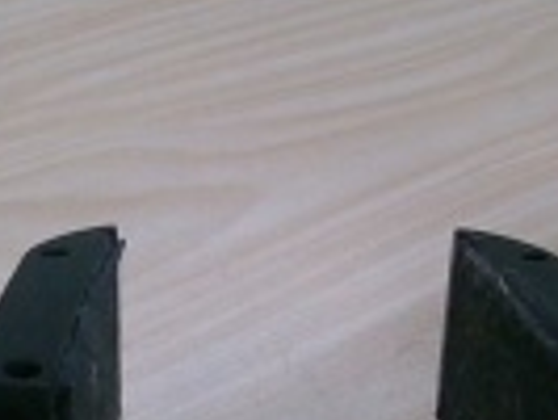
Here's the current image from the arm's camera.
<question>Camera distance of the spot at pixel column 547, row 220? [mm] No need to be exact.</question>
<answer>approximately 267 mm</answer>
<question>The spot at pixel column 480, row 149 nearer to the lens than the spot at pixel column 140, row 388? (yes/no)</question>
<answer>no</answer>
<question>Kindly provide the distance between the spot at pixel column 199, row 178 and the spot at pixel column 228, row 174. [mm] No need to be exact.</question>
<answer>approximately 9 mm</answer>
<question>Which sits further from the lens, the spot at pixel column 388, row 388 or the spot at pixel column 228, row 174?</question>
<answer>the spot at pixel column 228, row 174</answer>
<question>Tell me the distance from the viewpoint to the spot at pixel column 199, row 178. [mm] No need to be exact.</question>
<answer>approximately 248 mm</answer>
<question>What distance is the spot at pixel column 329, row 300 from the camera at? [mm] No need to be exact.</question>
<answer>approximately 228 mm</answer>
